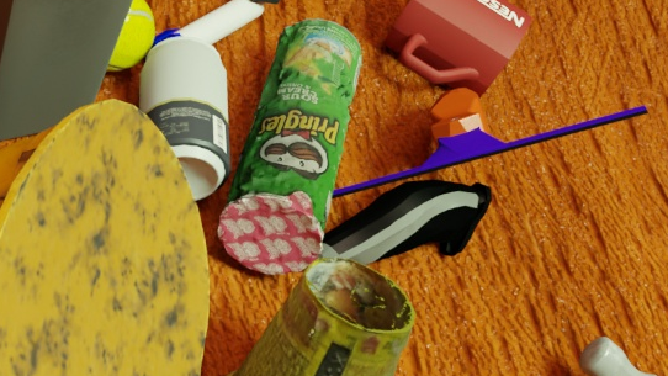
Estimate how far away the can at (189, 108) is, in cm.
81.5
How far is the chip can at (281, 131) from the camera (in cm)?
82.8
